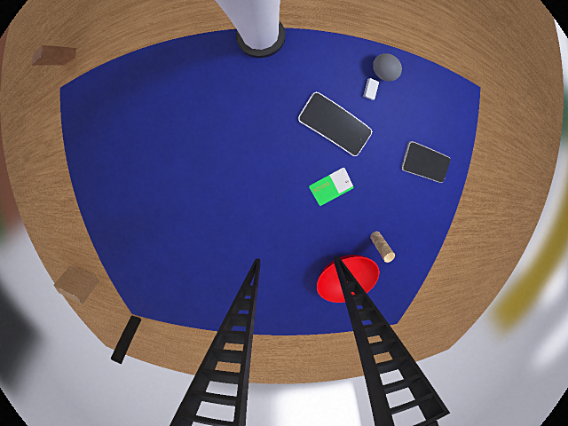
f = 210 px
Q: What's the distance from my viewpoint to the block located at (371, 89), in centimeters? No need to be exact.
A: approximately 33 centimetres
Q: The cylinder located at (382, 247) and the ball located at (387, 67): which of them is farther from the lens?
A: the cylinder
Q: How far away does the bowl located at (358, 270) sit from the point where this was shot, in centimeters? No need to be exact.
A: approximately 54 centimetres
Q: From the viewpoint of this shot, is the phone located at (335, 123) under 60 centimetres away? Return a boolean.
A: true
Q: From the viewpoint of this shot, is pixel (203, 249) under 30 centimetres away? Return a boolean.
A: false
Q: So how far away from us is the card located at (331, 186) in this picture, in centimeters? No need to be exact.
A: approximately 43 centimetres
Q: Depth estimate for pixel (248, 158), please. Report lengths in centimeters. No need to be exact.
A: approximately 40 centimetres
